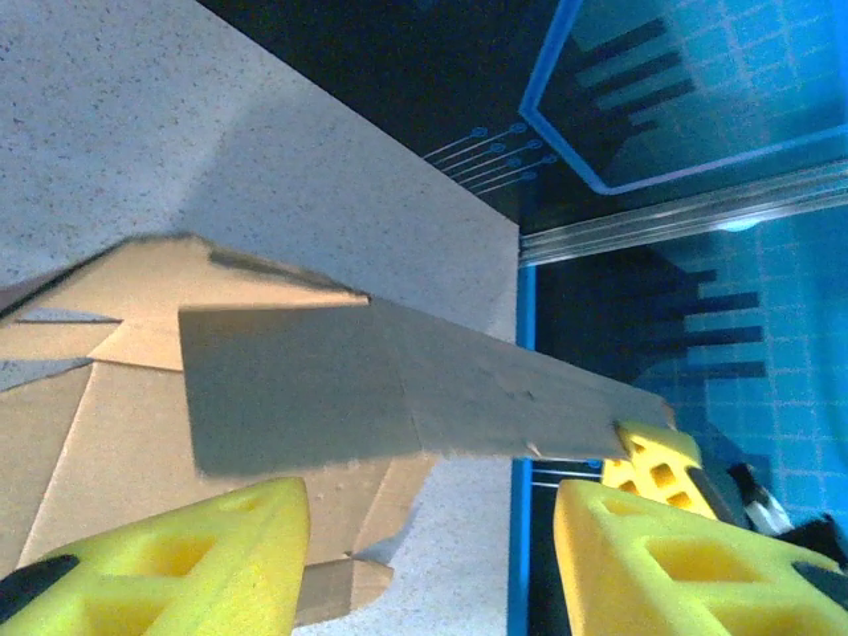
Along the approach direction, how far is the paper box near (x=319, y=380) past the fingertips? 3.7 centimeters or so.
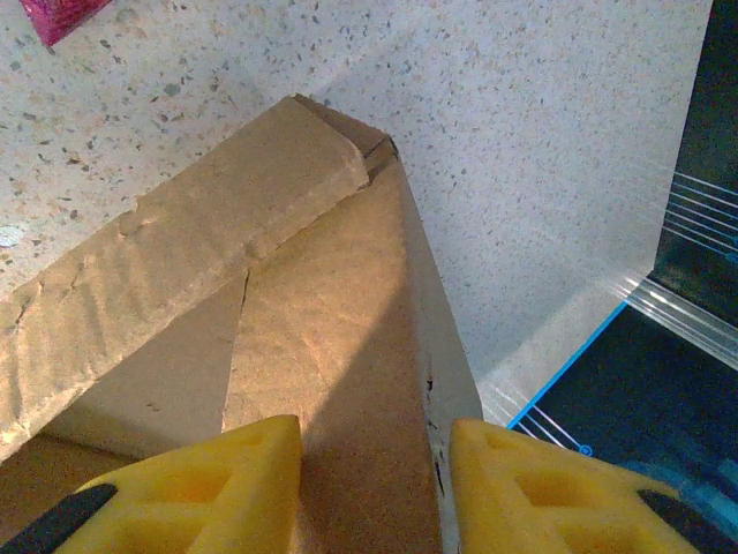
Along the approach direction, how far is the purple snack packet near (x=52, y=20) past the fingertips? 6.0 centimeters or so.
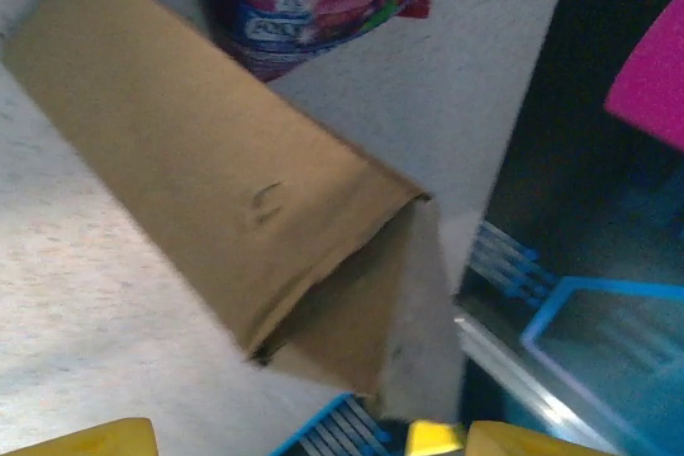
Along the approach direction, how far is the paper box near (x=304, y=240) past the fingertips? 3.5 centimeters or so.
